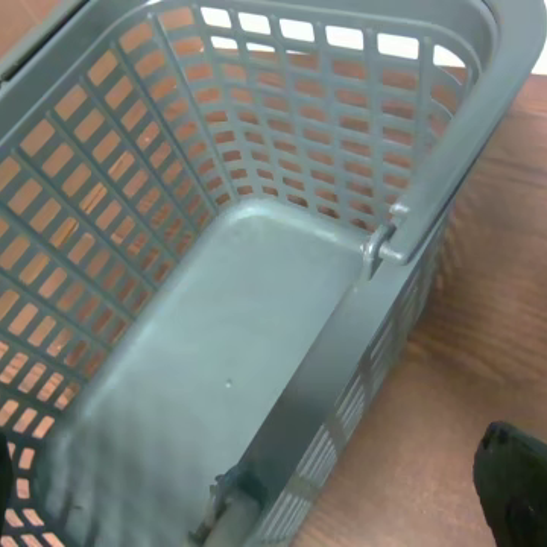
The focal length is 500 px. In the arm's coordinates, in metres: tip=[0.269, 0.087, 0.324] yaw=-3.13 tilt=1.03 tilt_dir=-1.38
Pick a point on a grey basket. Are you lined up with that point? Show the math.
Grey basket: pixel (123, 287)
Where the gripper would land if lowered straight down: (296, 495)
Gap right in the image ≈ -0.193 m
Gap up in the image ≈ 0.212 m
Image right, in the arm's axes = (cos(yaw), sin(yaw)) = (cos(-3.13), sin(-3.13)) = (-1.000, -0.012)
Image up, in the arm's axes = (-sin(yaw), cos(yaw)) = (0.012, -1.000)
Move = gap right · image right + gap up · image up = -0.193 · (-1.000, -0.012) + 0.212 · (0.012, -1.000) = (0.196, -0.210) m
Goal = tip + move = (0.269, 0.087) + (0.196, -0.210) = (0.465, -0.123) m
Distance to move = √(0.196² + (-0.210)²) = 0.287 m
Lined up (within 0.02 m)? 0.287 ≥ 0.02, so no
